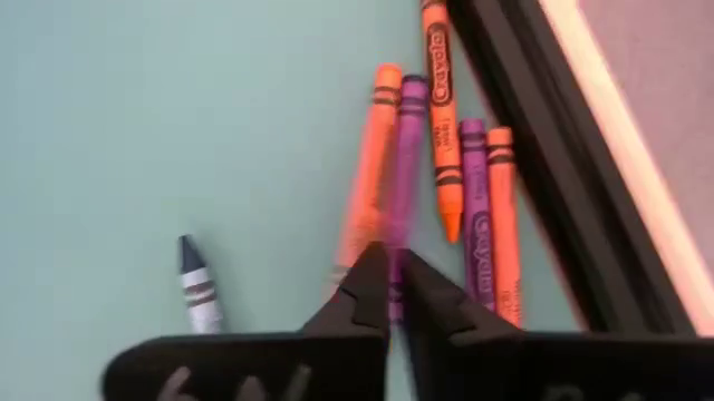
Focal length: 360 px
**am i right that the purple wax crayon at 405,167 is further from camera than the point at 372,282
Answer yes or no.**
Yes

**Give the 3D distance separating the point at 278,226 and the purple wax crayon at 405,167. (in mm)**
It comes to 42 millimeters.

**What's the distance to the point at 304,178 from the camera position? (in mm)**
Its depth is about 112 millimeters.

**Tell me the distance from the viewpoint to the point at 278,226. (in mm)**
The depth is 111 millimeters.

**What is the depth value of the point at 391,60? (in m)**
Estimated at 0.115 meters.

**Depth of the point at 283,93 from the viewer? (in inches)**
Somewhere near 4.5 inches.

